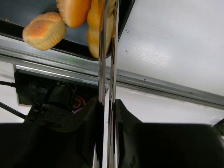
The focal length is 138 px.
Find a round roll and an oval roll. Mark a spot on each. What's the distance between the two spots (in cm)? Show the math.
Round roll: pixel (45, 30), depth ≈ 18.4 cm
Oval roll: pixel (93, 35), depth ≈ 20.2 cm
Gap across the image ≈ 6.3 cm
Depth gap = 20.2 - 18.4 = 1.8 cm
Distance = sqrt(gap across the image^2 + depth gap^2) = sqrt(6.3^2 + 1.8^2) = 6.6 cm
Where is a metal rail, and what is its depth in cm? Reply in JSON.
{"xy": [168, 89], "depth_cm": 35.5}
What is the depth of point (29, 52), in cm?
27.7
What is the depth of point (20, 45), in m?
0.264
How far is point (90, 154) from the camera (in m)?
0.098
